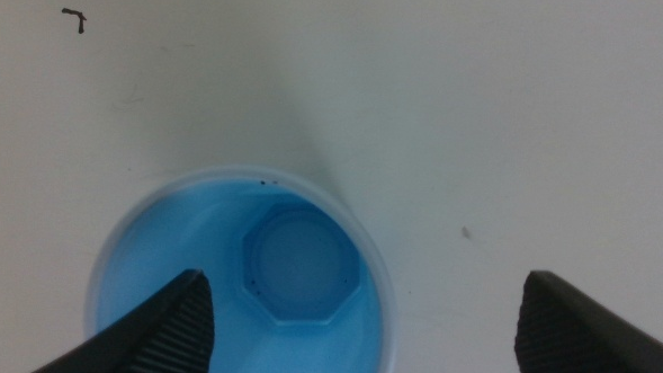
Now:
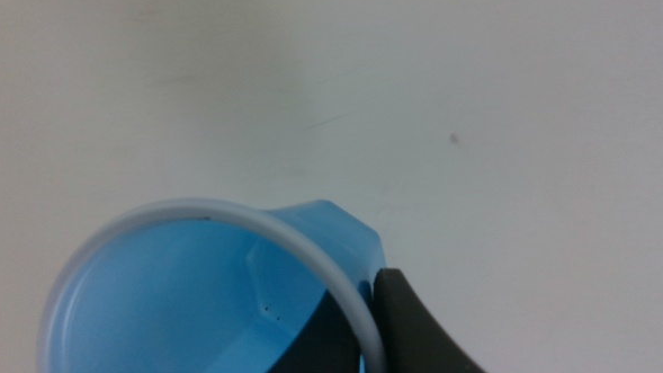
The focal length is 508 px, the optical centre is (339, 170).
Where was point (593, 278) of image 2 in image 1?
out of view
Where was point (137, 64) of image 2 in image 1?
[70, 158]
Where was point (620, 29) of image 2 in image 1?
[647, 92]
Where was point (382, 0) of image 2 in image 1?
[353, 69]
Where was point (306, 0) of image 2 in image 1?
[263, 73]
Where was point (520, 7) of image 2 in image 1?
[522, 70]
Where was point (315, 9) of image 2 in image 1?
[275, 84]
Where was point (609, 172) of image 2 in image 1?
[642, 268]
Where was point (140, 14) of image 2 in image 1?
[69, 98]
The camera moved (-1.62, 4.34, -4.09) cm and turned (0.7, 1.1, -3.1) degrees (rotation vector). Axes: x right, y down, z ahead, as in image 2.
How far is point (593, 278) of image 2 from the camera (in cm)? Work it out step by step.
In image 1: out of view, so can't triangulate
Depth ≈ 23.1 cm
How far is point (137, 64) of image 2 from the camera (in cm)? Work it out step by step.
In image 1: (70, 158)
Lens distortion: small
Without the rotation = (70, 158) rotated by (-0.7, -1.1, 3.1) degrees = (58, 149)
Disparity in y = 149 - 64 = 85 px
Pixels from centre = 149 - 170 = -21 px
Depth = (focal length * move down - pixels from centre * move ahead) / disparity = (508 * 4.34 - (-21) * (-4.09)) / 85 = (2204.72 - 85.89) / 85 = 2118.83 / 85 = 24.9 cm
